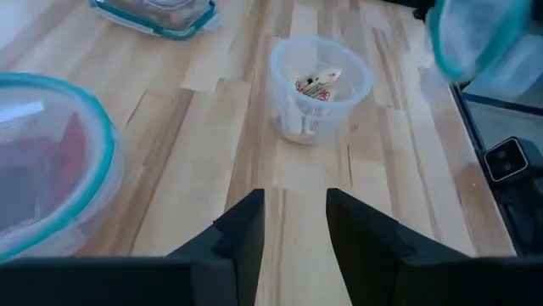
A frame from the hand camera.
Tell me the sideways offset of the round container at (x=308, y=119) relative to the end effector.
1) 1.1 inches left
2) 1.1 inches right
2
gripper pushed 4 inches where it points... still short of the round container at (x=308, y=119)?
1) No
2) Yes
2
